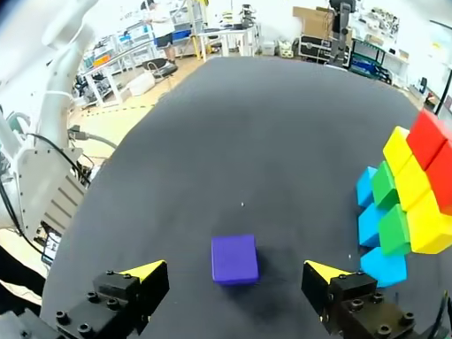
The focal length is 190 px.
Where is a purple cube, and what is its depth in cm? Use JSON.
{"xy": [234, 258], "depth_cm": 11.4}
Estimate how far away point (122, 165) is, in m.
0.21
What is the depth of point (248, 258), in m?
0.11
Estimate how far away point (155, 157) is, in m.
0.21
